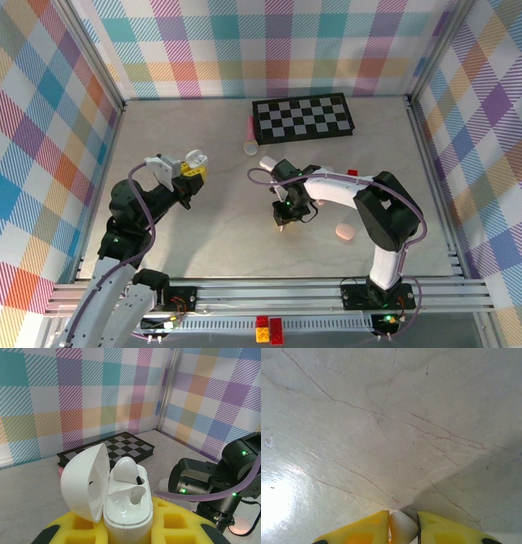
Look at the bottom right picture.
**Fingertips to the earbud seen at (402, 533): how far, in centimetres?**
0.8

